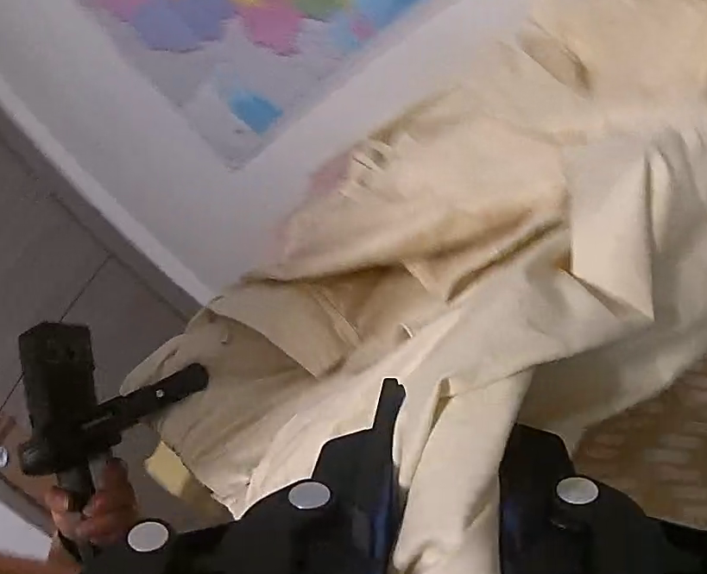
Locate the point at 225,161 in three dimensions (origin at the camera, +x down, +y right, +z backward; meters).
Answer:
(-0.254, -0.269, -1.056)

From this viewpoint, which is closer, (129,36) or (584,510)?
(584,510)

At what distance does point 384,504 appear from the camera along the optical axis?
8.2cm

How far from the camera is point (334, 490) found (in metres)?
0.09

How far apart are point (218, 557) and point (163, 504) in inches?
66.28

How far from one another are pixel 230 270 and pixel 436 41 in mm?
1045

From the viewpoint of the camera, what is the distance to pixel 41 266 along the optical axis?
1.42 m

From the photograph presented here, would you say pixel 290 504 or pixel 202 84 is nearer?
pixel 290 504

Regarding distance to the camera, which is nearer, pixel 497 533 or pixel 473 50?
pixel 497 533

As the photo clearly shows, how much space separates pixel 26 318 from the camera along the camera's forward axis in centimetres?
139.2

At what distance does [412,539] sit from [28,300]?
1.66m

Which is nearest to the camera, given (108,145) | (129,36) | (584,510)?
(584,510)

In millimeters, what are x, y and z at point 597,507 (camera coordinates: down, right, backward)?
(34, 36, -70)

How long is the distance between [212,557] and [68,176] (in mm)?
1663

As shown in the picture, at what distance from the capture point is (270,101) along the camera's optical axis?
0.84 m

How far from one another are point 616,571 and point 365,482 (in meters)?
0.04

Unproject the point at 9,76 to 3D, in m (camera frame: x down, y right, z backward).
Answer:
(-0.567, -1.008, -1.188)

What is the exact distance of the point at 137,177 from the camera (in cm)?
130.7

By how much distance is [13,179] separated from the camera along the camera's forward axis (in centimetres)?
135.7

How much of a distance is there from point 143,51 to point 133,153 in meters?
0.39

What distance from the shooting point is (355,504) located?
0.269 feet

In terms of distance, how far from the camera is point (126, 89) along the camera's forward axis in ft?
3.26

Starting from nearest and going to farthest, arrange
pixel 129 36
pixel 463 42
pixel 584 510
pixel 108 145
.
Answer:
1. pixel 584 510
2. pixel 463 42
3. pixel 129 36
4. pixel 108 145
